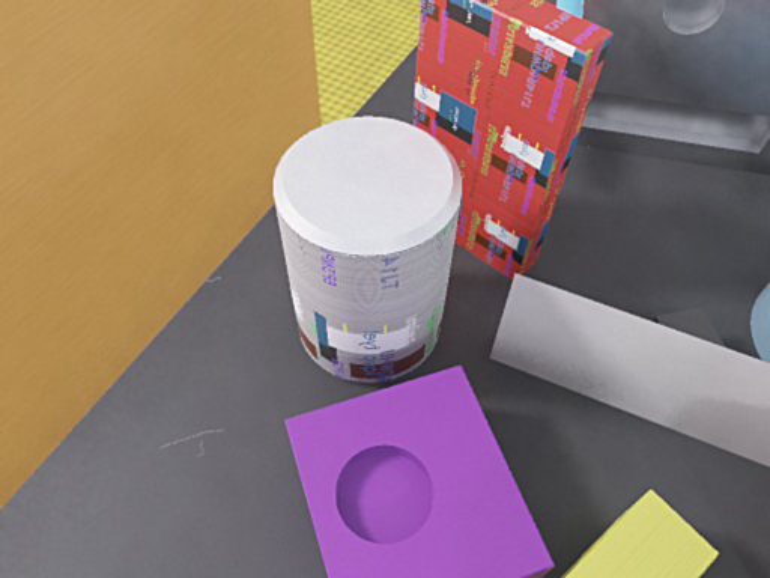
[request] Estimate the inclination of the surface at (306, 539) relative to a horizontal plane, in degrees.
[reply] 0
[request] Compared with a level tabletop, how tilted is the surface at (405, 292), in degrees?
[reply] 90
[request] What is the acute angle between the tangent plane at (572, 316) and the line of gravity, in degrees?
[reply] 0
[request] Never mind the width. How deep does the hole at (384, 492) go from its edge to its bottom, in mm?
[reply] 8
